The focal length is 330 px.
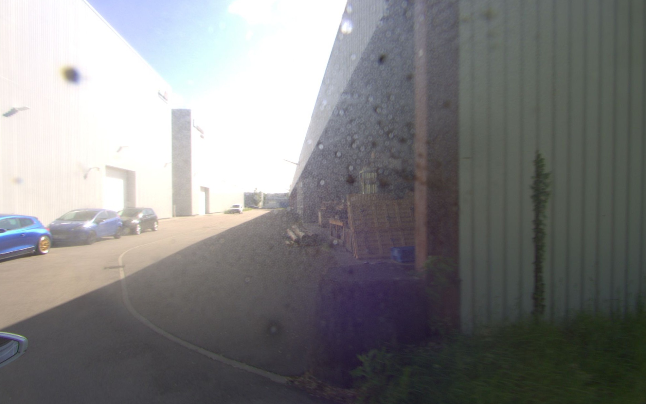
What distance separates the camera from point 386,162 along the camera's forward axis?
11.2m

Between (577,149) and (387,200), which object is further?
(387,200)

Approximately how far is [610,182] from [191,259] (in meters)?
9.32

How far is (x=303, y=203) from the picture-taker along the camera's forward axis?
29.7m

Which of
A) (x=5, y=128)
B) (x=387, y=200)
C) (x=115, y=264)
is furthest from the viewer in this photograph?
(x=5, y=128)

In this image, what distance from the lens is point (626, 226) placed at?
3606 millimetres

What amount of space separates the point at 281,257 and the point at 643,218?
25.2ft

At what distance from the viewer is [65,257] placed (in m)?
10.7

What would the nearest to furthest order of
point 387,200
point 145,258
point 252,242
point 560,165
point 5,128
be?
point 560,165 → point 387,200 → point 145,258 → point 252,242 → point 5,128

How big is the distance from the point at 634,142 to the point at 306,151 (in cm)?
1798

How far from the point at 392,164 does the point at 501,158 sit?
790 cm

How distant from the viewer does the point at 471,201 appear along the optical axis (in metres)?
3.40

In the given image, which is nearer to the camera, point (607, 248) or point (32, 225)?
point (607, 248)

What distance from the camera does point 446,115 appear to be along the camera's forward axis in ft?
11.4

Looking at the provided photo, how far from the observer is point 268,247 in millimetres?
11732

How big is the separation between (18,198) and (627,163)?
22.1 metres

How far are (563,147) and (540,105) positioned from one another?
0.50 m

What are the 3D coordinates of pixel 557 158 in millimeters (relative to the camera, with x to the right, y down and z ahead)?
(2479, -440, 3539)

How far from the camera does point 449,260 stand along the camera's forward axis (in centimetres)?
346

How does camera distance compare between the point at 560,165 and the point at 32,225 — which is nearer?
the point at 560,165

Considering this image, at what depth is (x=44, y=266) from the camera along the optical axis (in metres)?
9.16

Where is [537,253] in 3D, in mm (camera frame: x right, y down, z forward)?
(2251, 522, 3483)

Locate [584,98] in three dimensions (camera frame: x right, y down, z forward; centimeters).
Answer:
(277, -105, 355)
